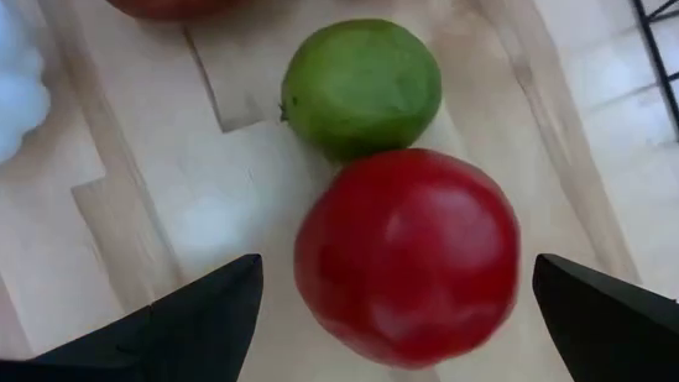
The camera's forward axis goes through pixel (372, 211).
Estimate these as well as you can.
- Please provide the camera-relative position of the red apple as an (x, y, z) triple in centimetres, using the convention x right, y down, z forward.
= [0.9, 1.2, 9.9]
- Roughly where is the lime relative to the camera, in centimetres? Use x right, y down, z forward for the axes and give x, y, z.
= [-0.3, -3.5, 12.0]
